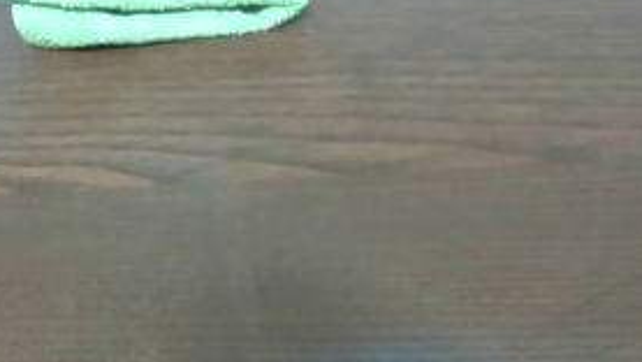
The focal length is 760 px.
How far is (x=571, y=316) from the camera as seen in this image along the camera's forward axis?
0.269 meters

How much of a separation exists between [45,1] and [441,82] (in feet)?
0.628

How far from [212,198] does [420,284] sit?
0.089m

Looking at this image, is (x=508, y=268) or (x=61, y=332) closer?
(x=61, y=332)

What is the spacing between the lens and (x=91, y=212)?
0.973 ft

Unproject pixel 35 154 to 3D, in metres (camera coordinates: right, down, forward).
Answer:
(-0.127, -0.012, 0.322)

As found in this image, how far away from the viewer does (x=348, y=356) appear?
0.829 feet

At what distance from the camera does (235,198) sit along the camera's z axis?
0.305m

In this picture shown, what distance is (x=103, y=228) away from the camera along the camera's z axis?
0.290 metres

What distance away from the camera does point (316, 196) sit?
0.306 meters

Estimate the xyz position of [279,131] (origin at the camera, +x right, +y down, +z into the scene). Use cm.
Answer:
(-1.9, -2.2, 33.6)

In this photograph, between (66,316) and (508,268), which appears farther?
(508,268)

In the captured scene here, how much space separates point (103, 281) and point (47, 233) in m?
0.037

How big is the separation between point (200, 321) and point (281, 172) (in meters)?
0.081

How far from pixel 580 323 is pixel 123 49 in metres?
0.247

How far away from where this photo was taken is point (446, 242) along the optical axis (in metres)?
0.291

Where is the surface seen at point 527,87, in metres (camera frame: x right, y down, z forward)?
(0.089, -0.041, 0.359)

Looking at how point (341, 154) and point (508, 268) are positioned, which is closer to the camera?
point (508, 268)

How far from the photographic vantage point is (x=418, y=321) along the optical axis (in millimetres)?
264

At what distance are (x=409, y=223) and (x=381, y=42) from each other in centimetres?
12.1

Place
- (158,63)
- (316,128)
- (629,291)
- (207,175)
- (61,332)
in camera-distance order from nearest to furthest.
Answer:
(61,332) < (629,291) < (207,175) < (316,128) < (158,63)

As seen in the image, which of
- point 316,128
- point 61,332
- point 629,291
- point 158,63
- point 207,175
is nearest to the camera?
point 61,332

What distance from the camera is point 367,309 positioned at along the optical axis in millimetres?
267
